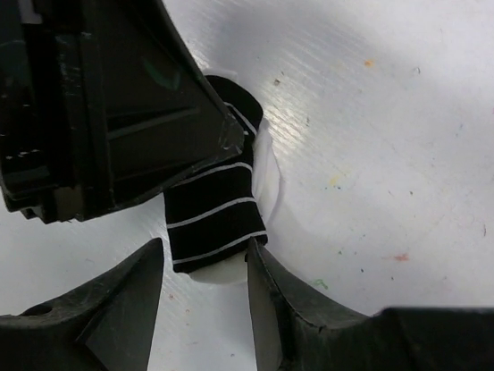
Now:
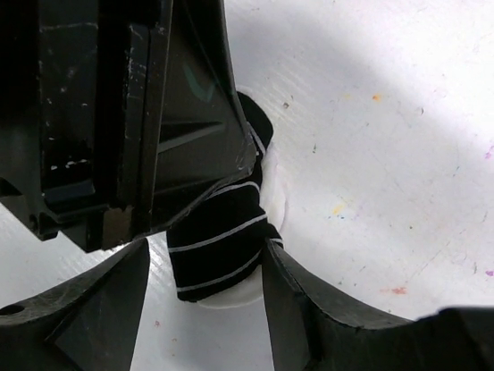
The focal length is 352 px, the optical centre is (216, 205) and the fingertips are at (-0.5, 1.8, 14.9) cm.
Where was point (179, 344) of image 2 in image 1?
[191, 314]
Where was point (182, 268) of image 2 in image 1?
[177, 242]
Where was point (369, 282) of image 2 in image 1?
[370, 251]
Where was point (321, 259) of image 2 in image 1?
[319, 231]
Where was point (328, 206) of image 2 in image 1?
[324, 177]
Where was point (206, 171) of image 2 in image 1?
[181, 154]
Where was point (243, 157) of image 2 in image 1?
[227, 138]
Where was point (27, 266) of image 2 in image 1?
[62, 251]
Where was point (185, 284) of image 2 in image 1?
[180, 257]
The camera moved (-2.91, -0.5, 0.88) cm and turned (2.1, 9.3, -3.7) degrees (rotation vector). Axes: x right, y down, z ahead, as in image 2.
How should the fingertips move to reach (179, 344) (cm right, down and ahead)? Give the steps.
In image 1: (191, 314)
Lens distortion: small
With the camera's turn undone = (191, 314) rotated by (-2.1, -9.3, 3.7) degrees = (124, 328)
Disparity in x = 124 − 179 = -55 px
Pixels from centre = 124 − 216 = -92 px
Depth = (focal length × move right − pixels from centre × move ahead) ÷ disparity = (352 × (-2.91) − (-92) × 0.88) ÷ (-55) = (-1024.32 − (-80.96)) ÷ (-55) = -943.36 ÷ (-55) = 17.2 cm
Right of the camera = (x − centre x) × depth ÷ focal length = (179 − 216) × 17.2 ÷ 352 = -1.8 cm
Down from the camera = (y − centre y) × depth ÷ focal length = (344 − 205) × 17.2 ÷ 352 = 6.8 cm
From the fingertips = (right, down, depth) − fingertips = (-1.8, 6.8, 17.2) − (-0.5, 1.8, 14.9) = (-1.3, 5.0, 2.3) cm
Would the fingertips close on that exact spot? no
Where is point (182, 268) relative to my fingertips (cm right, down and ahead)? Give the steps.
In image 1: (177, 242)
Lens distortion: small
With the camera's turn undone = (177, 242) rotated by (-2.1, -9.3, 3.7) degrees = (114, 252)
Disparity in x = 114 − 182 = -68 px
Pixels from centre = 114 − 216 = -102 px
Depth = (focal length × move right − pixels from centre × move ahead) ÷ disparity = (352 × (-2.91) − (-102) × 0.88) ÷ (-68) = (-1024.32 − (-89.76)) ÷ (-68) = -934.56 ÷ (-68) = 13.7 cm
Right of the camera = (x − centre x) × depth ÷ focal length = (182 − 216) × 13.7 ÷ 352 = -1.3 cm
Down from the camera = (y − centre y) × depth ÷ focal length = (268 − 205) × 13.7 ÷ 352 = 2.5 cm
From the fingertips = (right, down, depth) − fingertips = (-1.3, 2.5, 13.7) − (-0.5, 1.8, 14.9) = (-0.8, 0.7, -1.2) cm
Would the fingertips close on that exact spot? yes
